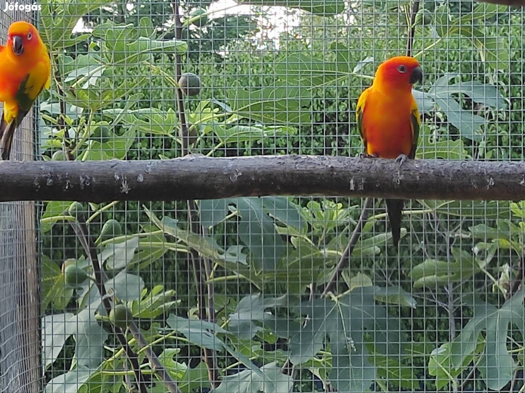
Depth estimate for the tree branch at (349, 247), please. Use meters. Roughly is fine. Approximately 1.55m.
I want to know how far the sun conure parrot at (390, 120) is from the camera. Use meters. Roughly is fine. About 1.50m from the camera.
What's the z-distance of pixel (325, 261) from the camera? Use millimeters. Roughly 1578mm from the viewpoint.
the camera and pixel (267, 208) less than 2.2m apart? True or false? true
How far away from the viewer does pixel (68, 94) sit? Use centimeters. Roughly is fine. I'd say 158cm.
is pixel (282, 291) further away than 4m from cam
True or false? false
